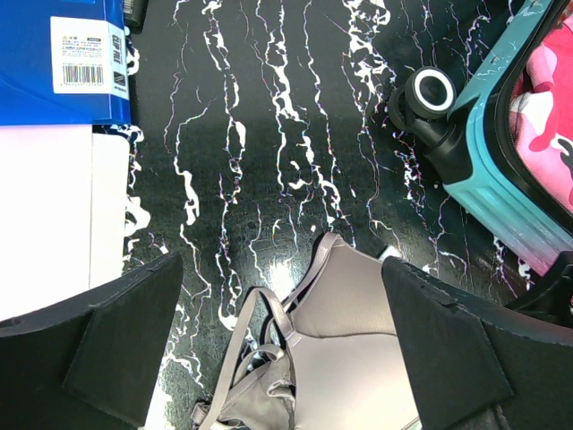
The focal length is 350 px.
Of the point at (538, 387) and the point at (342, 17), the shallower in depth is the point at (538, 387).
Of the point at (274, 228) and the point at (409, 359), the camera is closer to the point at (409, 359).
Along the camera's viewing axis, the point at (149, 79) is 0.340 meters out.
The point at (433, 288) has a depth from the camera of 0.105 meters.
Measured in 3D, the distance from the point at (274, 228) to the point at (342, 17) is 0.255 meters.
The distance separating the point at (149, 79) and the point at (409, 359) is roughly 0.338 meters.
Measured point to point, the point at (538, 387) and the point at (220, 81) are 0.358 meters apart.
